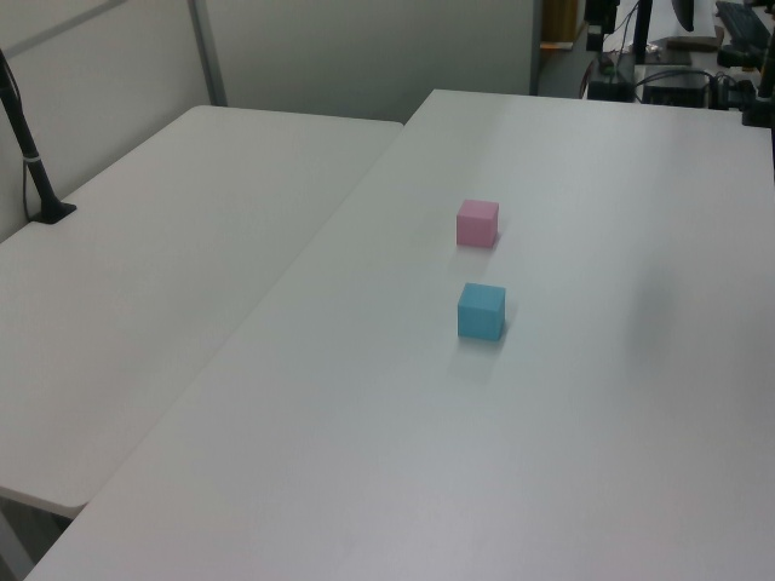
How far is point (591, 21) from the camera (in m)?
0.978
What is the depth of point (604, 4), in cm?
96.0
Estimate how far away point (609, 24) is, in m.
1.080
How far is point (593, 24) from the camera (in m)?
0.991
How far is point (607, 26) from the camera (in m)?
1.082
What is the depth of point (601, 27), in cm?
99.8
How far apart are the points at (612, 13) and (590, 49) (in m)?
0.101
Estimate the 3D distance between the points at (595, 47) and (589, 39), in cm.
1.4
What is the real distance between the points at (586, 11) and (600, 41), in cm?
5.4
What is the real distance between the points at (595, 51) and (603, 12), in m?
0.063
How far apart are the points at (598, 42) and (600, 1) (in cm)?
6.1
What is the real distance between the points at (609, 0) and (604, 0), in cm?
3.3
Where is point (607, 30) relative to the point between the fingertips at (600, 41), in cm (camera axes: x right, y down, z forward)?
1.9, -2.6, 3.0
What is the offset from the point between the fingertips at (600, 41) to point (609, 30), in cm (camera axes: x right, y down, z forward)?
2.2, -2.6, 2.8
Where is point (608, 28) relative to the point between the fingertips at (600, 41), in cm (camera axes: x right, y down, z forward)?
2.0, -2.9, 2.7
